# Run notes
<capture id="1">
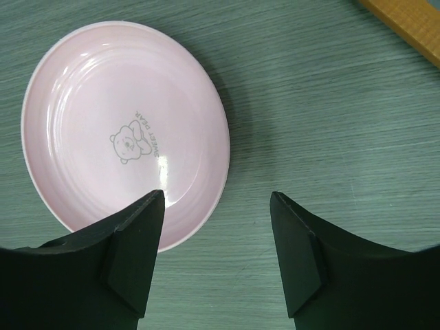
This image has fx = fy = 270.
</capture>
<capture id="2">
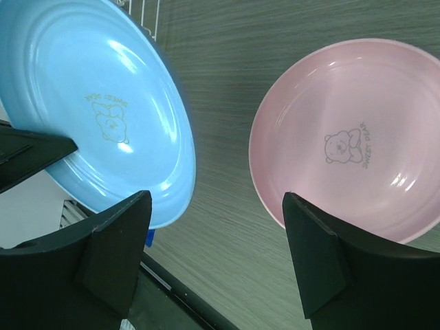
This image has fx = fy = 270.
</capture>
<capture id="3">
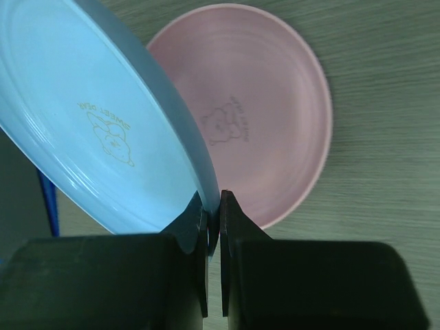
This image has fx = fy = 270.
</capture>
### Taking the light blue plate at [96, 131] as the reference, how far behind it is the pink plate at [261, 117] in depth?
6.6 centimetres farther.

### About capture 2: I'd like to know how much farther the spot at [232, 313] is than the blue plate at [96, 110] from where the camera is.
Estimated 12.3 centimetres.

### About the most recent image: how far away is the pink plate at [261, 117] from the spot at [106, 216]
It's about 15.8 centimetres.

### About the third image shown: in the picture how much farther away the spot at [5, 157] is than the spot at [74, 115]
Roughly 22.6 centimetres.

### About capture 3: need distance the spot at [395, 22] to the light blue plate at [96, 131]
About 22.1 centimetres.

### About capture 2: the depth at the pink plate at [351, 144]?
Its depth is about 26.4 centimetres.

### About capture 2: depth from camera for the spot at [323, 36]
The camera is 29.4 centimetres from the spot at [323, 36].

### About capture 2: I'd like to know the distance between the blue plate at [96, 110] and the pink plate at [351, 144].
Best guess: 23.8 centimetres.

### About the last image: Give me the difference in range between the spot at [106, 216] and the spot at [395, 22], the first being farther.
Around 3.6 centimetres, I think.

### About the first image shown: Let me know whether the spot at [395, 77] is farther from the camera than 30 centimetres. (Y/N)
N

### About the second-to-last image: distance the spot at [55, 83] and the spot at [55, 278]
It comes to 21.5 centimetres.

